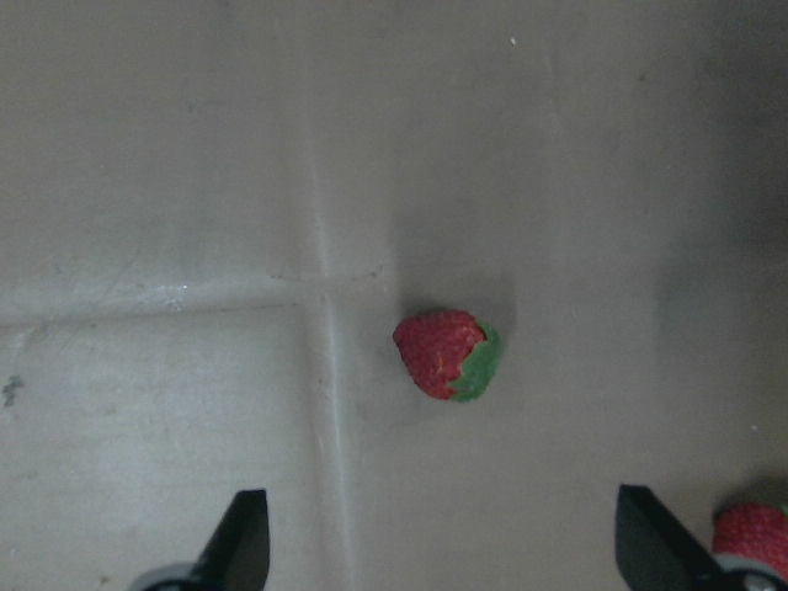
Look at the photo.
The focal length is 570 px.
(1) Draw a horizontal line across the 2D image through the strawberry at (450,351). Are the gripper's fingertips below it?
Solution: yes
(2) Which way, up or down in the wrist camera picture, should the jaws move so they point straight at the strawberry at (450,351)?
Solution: up
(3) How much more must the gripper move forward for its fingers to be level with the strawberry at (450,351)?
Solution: 2.4 centimeters
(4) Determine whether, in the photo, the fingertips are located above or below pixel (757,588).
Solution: above
